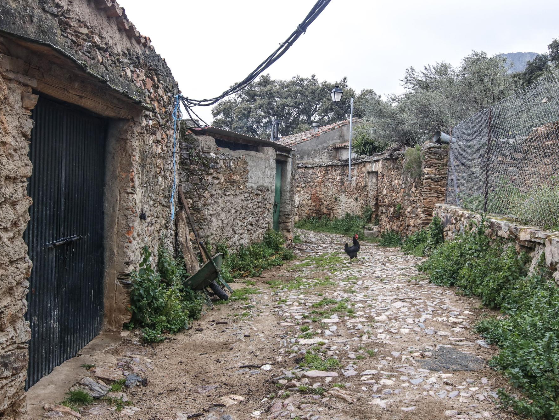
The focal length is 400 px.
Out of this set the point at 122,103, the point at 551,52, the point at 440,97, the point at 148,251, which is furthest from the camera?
the point at 551,52

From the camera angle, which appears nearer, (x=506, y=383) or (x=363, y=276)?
(x=506, y=383)

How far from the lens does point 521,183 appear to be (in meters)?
5.79

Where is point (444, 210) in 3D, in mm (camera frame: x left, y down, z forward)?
(-3711, 21, 8929)

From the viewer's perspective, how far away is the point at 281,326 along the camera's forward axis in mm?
4854

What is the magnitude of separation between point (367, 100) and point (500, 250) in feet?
41.1

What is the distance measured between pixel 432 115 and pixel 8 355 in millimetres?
13155

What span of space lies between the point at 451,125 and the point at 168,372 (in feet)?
36.8

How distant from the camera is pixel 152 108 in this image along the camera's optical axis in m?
4.56

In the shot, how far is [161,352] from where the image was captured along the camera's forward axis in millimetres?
3960

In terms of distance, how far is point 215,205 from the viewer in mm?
7291

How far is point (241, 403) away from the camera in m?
3.06

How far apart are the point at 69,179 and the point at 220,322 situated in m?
2.49

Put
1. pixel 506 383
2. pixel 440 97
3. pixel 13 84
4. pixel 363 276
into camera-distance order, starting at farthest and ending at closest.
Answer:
pixel 440 97, pixel 363 276, pixel 506 383, pixel 13 84

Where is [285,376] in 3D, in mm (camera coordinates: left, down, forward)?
(-53, 1416, 3436)

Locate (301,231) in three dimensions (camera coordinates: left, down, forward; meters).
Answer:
(-0.89, 0.86, 15.96)

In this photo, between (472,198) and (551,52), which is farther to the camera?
(551,52)

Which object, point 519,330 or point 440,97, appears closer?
point 519,330

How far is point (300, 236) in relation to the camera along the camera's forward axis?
14.3m

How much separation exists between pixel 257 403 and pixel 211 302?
2.74 meters

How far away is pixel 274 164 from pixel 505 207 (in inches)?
207

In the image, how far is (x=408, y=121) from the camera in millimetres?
13512

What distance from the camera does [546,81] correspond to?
5.17m
